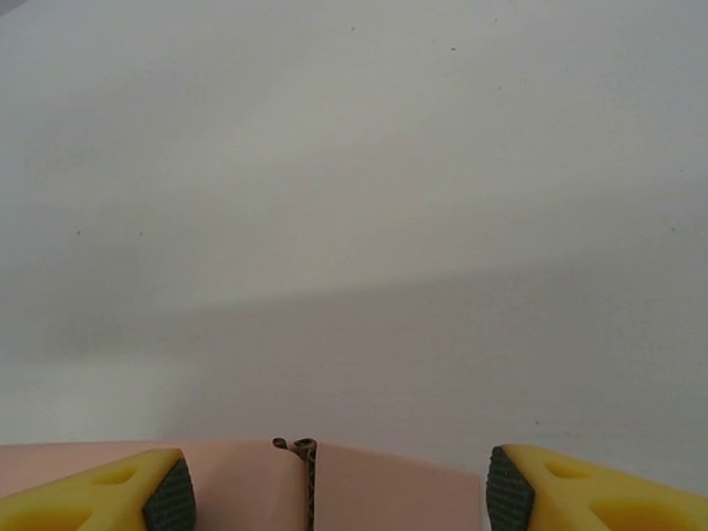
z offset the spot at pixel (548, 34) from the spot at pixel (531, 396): 5.1 cm
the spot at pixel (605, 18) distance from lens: 21.9 cm
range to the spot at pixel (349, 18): 29.4 cm
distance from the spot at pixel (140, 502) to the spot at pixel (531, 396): 13.7 cm
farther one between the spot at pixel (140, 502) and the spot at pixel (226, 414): The spot at pixel (226, 414)
